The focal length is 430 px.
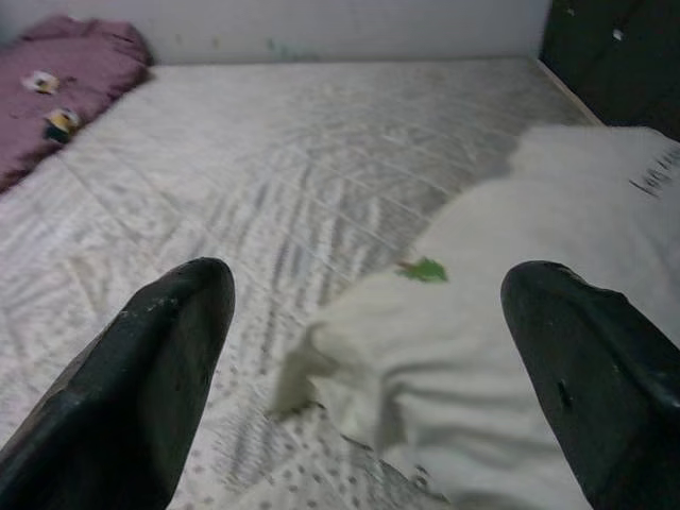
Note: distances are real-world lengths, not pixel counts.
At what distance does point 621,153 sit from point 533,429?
1.226 ft

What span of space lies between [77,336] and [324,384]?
34.0 centimetres

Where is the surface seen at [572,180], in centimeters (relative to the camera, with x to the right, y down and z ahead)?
(24.8, -8.3, 47.1)

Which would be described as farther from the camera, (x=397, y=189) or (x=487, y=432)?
(x=397, y=189)

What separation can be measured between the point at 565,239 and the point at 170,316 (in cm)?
40.2

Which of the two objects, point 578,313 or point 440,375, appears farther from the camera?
point 440,375

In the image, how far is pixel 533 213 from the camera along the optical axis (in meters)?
0.433

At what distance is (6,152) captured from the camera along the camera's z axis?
3.003 ft

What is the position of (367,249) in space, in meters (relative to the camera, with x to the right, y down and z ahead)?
(0.034, -0.010, 0.656)

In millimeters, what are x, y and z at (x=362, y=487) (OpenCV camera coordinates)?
(16, 210, 393)

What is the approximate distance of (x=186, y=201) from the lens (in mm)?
781

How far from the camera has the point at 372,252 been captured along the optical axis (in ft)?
2.129

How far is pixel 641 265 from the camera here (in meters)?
0.377

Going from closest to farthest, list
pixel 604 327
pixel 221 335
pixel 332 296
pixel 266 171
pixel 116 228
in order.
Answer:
1. pixel 604 327
2. pixel 221 335
3. pixel 332 296
4. pixel 116 228
5. pixel 266 171

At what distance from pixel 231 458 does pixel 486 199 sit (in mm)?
377

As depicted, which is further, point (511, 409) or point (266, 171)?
point (266, 171)

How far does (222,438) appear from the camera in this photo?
0.432 meters

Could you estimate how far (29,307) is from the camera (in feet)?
1.939

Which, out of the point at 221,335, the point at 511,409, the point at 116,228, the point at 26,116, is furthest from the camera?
the point at 26,116

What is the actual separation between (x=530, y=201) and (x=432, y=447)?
0.868 ft

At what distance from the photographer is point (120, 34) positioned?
1.331 meters

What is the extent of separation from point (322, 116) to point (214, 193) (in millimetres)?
389

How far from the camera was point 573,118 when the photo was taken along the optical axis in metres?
0.986
